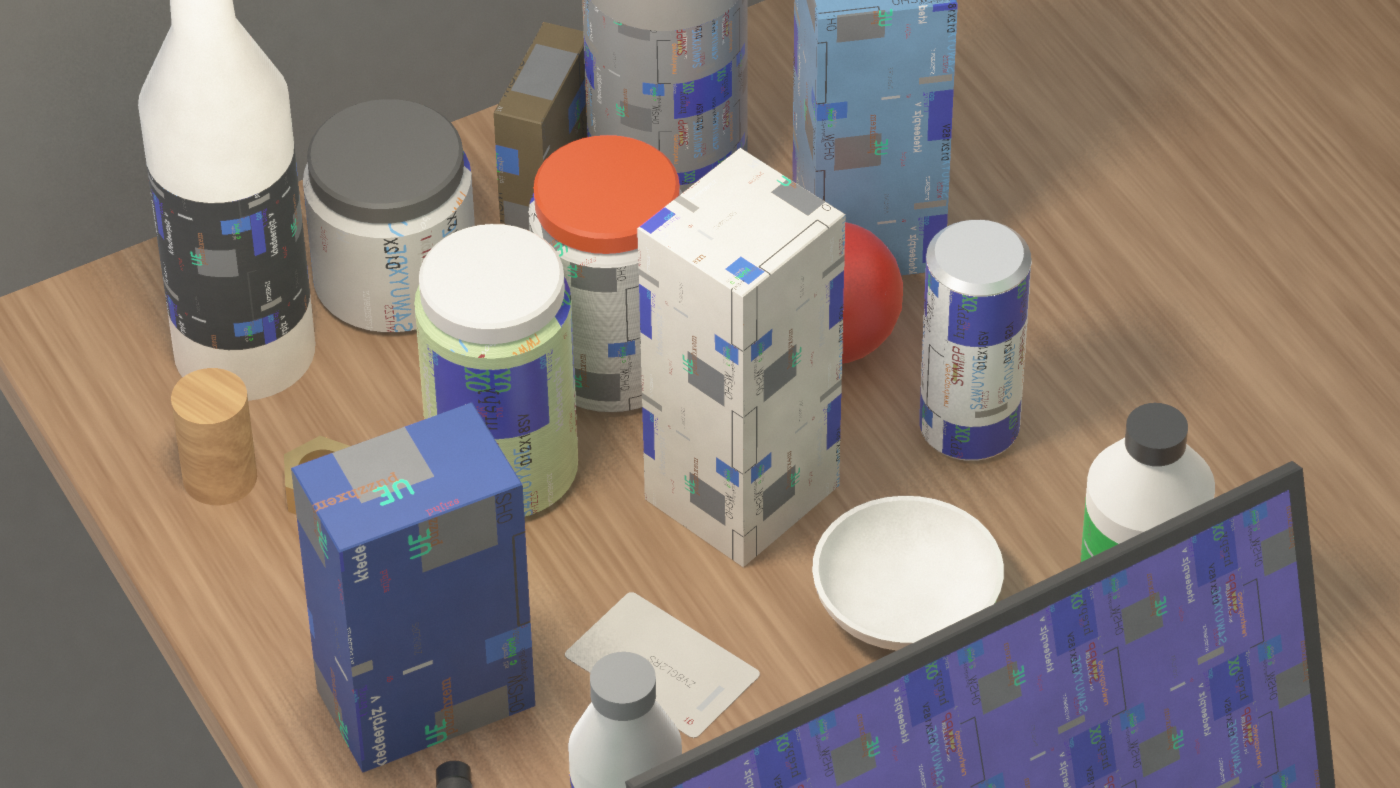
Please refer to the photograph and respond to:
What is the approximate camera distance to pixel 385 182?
91.32 inches

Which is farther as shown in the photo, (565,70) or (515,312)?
(565,70)

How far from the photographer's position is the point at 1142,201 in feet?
8.02

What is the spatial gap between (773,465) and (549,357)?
0.13 m

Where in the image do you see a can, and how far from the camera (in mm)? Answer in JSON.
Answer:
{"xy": [974, 339], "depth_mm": 2242}

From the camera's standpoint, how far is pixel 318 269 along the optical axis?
2.37 metres

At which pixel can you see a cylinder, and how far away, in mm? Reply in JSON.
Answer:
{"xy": [214, 436], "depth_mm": 2261}

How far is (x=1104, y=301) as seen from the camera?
94.22 inches

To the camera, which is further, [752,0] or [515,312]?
[752,0]

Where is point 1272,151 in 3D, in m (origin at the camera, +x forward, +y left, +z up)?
(2.469, -0.320, 0.135)

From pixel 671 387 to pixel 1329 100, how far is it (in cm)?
49.2

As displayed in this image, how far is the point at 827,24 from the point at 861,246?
131 millimetres

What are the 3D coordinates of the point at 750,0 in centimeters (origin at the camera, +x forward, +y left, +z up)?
(276.1, -3.2, 24.6)

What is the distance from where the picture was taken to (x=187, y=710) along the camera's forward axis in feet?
9.69

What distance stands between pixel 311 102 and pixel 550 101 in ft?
0.95

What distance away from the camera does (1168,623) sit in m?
2.02

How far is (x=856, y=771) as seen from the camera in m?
1.96

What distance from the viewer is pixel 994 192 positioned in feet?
8.04
